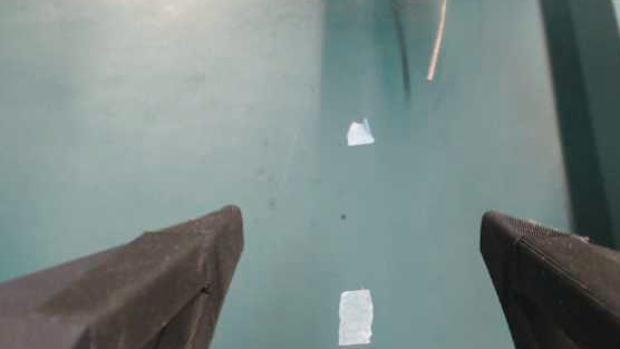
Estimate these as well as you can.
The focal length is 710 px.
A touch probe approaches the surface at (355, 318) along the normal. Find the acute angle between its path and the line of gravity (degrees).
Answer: 1
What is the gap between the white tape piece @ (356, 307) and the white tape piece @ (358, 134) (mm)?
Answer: 58
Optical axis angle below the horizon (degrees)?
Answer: 54
